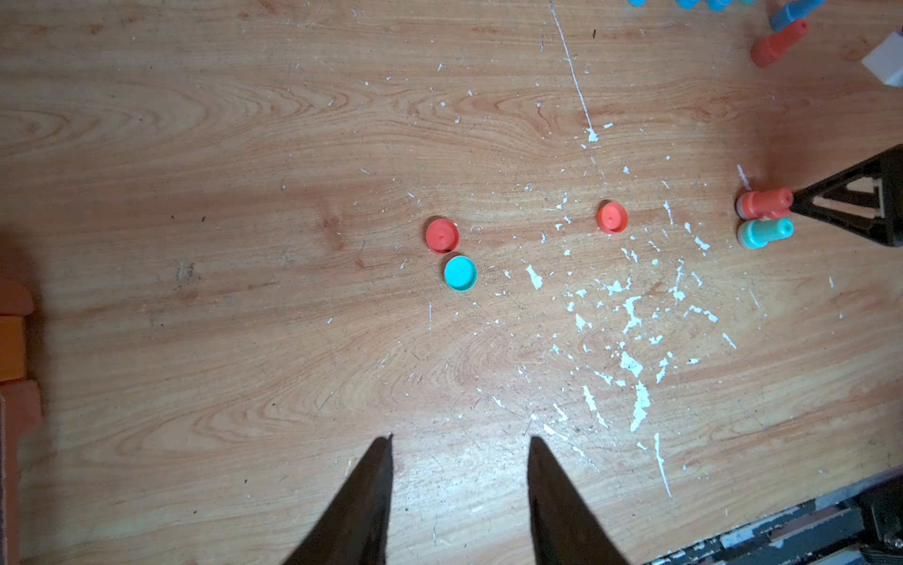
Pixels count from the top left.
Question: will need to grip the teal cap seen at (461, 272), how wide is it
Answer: Roughly 28 millimetres.

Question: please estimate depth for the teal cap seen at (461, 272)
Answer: Approximately 252 millimetres.

